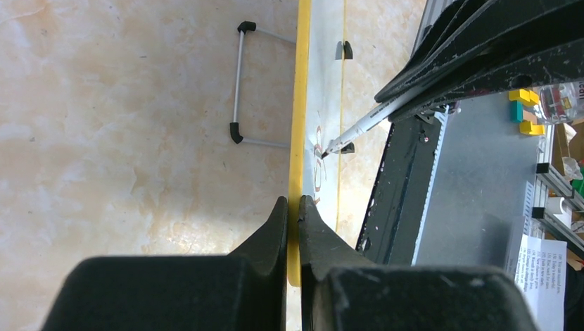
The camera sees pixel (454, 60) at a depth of 16.4 centimetres.
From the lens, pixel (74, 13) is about 29.6 centimetres away.
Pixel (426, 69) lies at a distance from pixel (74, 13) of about 32.9 centimetres.
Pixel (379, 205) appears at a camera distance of 48.2 centimetres.
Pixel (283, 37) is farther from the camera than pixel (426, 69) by 24.1 centimetres.
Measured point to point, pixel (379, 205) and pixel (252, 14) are 33.5 centimetres apart.
